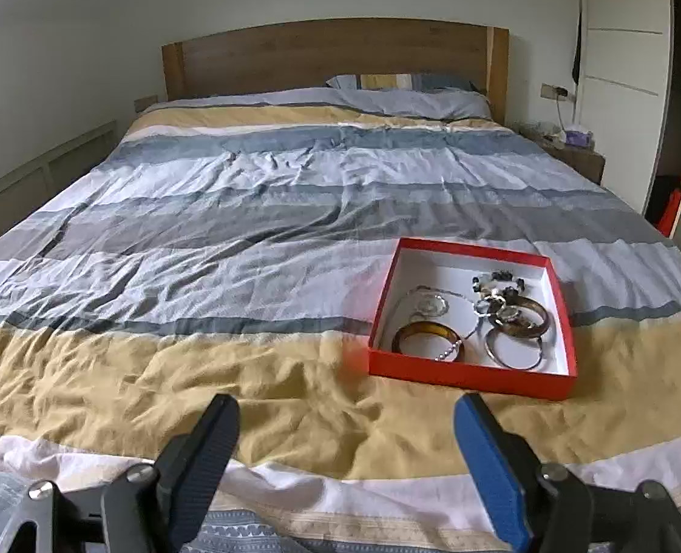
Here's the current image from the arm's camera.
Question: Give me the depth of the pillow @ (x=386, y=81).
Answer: Around 65.1 inches.

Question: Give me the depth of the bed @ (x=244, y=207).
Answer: Around 27.2 inches.

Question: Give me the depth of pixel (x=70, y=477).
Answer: Around 8.9 inches.

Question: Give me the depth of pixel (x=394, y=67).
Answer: Around 65.7 inches.

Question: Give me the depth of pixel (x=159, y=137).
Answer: Around 51.7 inches.

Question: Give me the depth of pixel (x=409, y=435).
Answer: Around 11.2 inches.

